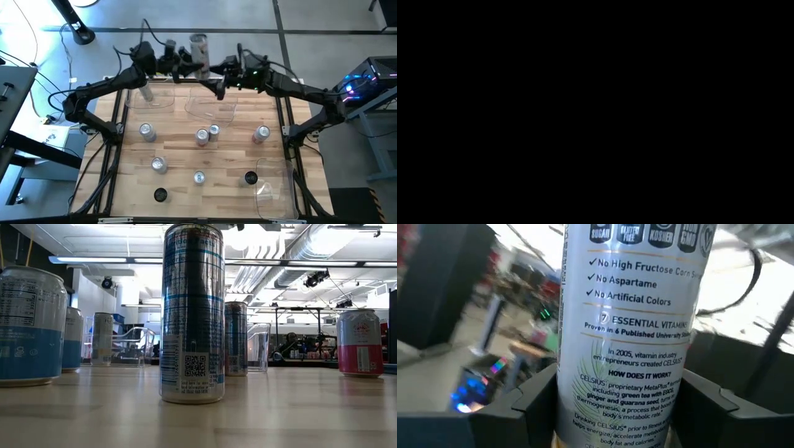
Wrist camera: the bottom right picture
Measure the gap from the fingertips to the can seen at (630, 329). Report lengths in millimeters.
51 mm.
